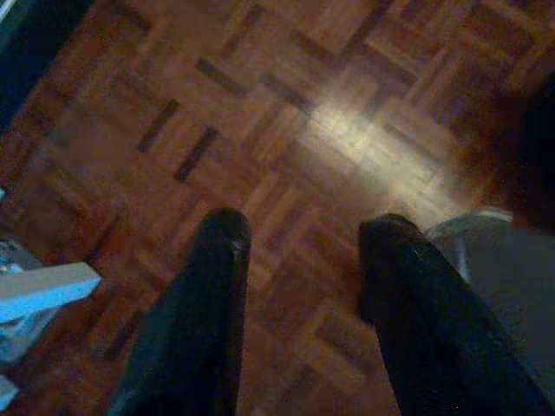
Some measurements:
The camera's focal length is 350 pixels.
So how far away from us is the spot at pixel [411, 245] in this picture?
74 millimeters.
Does the spot at pixel [458, 293] or the spot at pixel [112, 156] sit farther from the camera?
The spot at pixel [112, 156].
Please tell me the depth of the spot at pixel [24, 370] as seen from the camera.
692 millimeters.
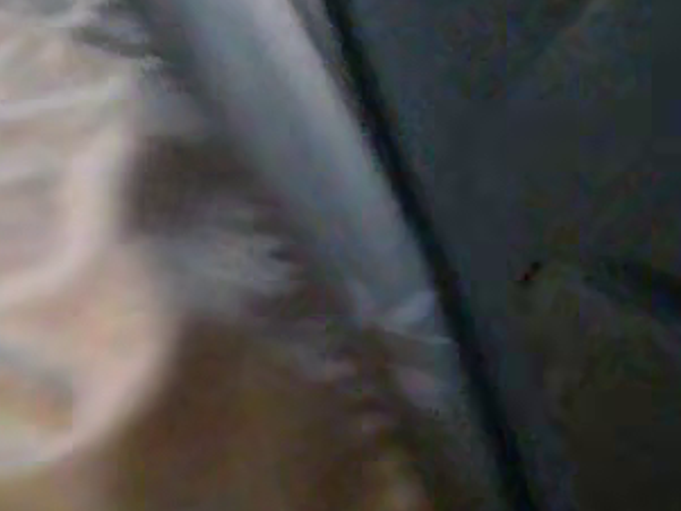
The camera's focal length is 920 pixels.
So how far away from us is the spot at pixel [412, 478] in this picture?
252 millimeters.
Does the spot at pixel [670, 491] or the spot at pixel [193, 396] sit farther from the camera?
The spot at pixel [193, 396].
Please tell me the depth of the spot at pixel [44, 455] as seen from the camera.
184 millimeters.
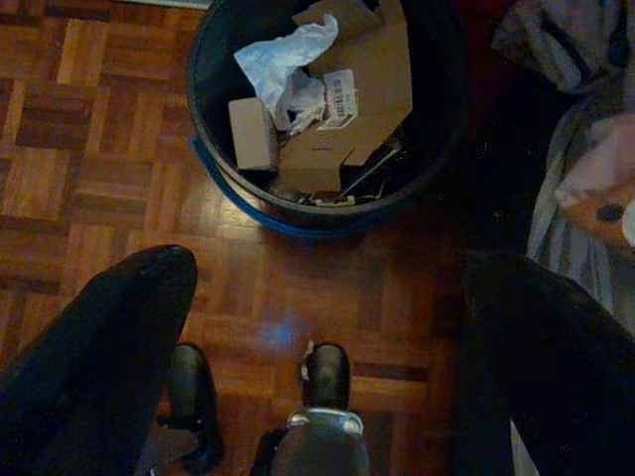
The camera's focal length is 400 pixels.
So how far away from us is the spot at pixel [310, 339] in this picture?
642 millimeters.
Does the spot at pixel [404, 423] or the spot at pixel [541, 201] sit farther from the camera?
The spot at pixel [404, 423].
Please tell me the depth of the spot at pixel [361, 254] as seen from the camera.
661 millimeters.
